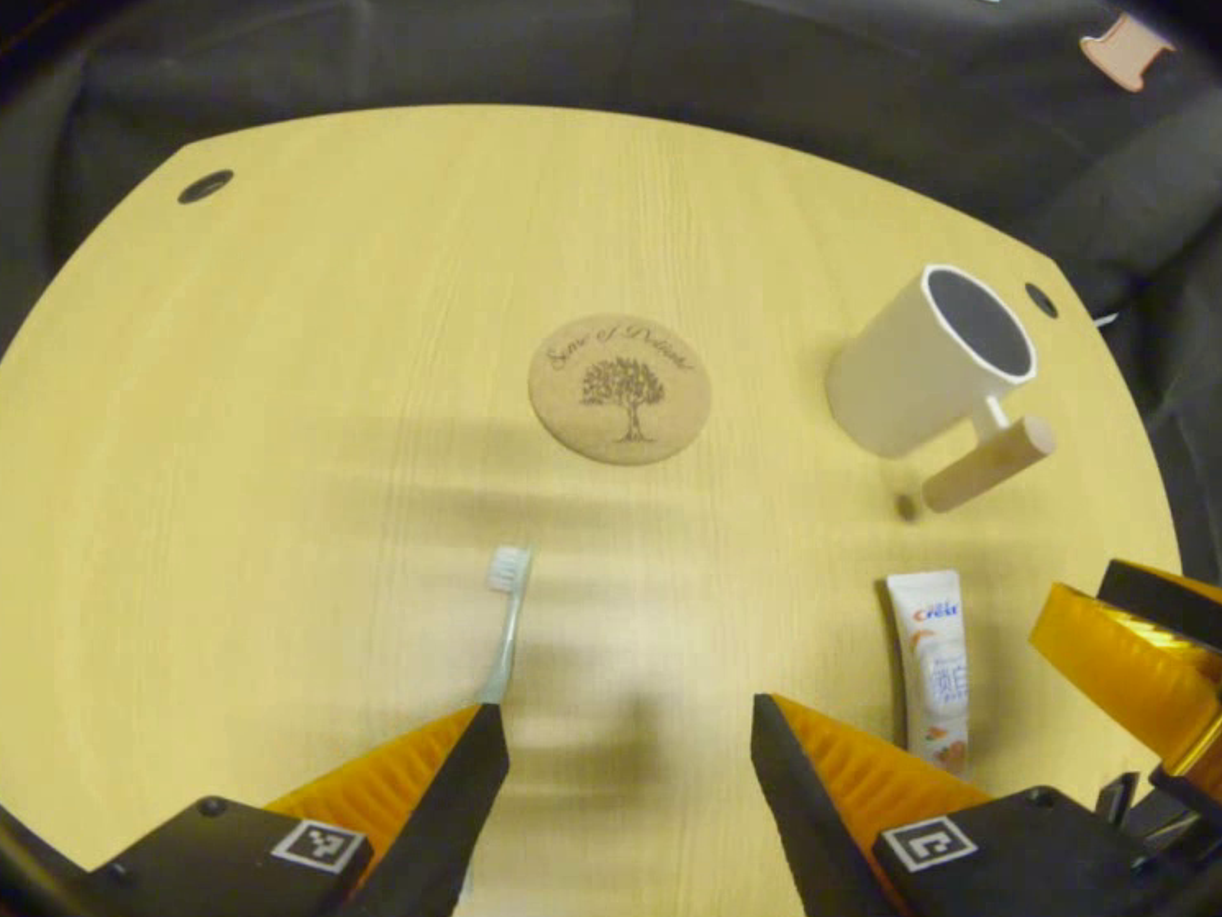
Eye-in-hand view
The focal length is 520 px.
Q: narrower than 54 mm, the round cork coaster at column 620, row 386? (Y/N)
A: N
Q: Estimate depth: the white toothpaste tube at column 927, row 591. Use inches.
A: 9.7 in or so.
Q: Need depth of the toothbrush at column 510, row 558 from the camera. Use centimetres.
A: I'd say 22.5 cm.
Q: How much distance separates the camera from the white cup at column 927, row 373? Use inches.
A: Roughly 8.6 in.
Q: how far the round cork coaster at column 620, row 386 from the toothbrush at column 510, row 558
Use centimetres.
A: I'd say 11.5 cm.
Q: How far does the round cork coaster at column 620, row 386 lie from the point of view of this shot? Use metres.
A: Roughly 0.266 m from the viewpoint.
